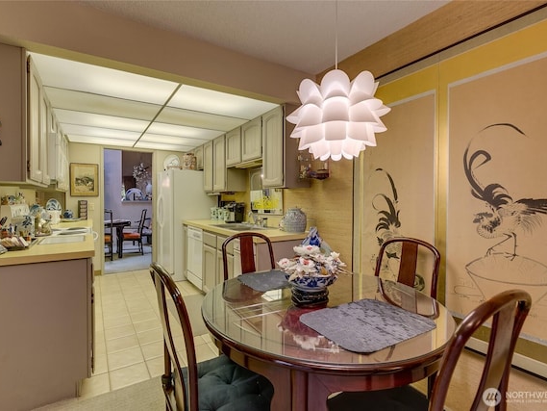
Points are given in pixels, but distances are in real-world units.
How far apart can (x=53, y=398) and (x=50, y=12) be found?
2.35m

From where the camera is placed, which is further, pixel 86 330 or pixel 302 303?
pixel 86 330

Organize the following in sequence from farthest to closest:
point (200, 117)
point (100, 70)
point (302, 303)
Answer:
point (200, 117), point (100, 70), point (302, 303)

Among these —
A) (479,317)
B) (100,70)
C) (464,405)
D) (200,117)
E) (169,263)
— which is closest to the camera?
(479,317)

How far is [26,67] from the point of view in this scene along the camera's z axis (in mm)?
1615

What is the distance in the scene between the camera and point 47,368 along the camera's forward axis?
1.60m

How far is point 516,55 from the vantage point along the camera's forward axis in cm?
146

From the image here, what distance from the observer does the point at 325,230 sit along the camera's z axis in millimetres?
2743

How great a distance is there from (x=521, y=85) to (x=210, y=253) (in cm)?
309

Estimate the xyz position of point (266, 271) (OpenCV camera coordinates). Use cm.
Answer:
(-5, 46, 187)

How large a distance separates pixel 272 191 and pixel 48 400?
272 cm

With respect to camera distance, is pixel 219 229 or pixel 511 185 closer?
pixel 511 185

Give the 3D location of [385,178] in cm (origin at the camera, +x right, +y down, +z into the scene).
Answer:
(86, -21, 214)

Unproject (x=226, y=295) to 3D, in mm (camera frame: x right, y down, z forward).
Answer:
(-253, 475, 1441)

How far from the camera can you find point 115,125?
3359mm

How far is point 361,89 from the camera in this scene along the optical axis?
1.25 metres

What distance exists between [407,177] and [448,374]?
155cm

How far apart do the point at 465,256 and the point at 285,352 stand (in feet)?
4.44

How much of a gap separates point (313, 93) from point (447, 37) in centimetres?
114

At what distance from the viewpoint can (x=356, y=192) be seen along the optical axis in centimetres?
241

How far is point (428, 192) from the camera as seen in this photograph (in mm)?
1865

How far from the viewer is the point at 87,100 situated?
2.54m

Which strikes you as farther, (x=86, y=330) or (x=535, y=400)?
(x=86, y=330)
